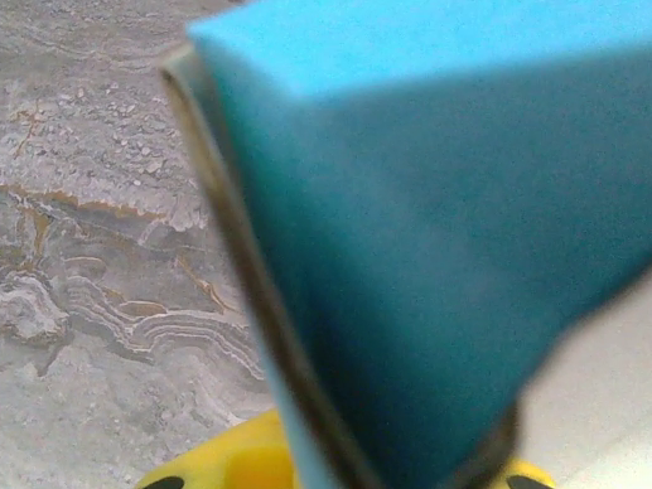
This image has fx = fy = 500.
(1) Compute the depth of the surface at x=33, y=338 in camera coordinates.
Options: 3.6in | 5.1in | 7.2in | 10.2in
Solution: 7.2in
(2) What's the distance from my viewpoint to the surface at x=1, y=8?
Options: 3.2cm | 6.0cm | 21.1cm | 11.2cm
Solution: 21.1cm
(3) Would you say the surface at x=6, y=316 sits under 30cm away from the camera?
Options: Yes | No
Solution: Yes
